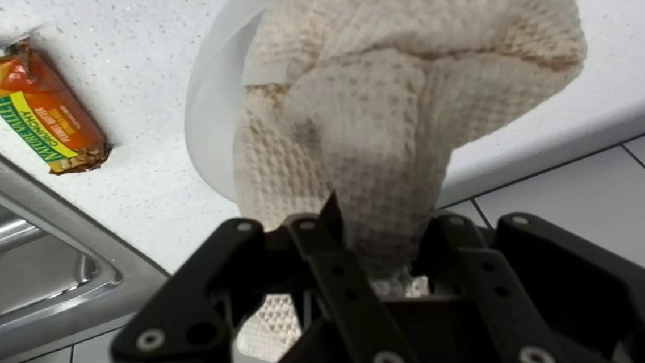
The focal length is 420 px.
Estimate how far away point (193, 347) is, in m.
0.086
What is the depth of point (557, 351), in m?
0.072
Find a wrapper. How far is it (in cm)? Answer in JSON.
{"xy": [46, 113], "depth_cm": 26.2}
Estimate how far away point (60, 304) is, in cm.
49.3
